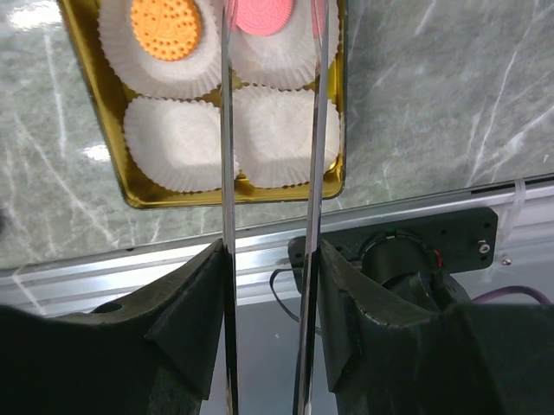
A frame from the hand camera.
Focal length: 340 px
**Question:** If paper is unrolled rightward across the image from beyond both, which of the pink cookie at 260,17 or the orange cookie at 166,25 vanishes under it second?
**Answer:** the pink cookie

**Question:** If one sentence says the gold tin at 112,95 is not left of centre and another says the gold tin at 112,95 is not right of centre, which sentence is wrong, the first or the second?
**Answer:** the first

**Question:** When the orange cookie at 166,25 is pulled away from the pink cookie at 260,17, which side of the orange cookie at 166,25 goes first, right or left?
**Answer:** left

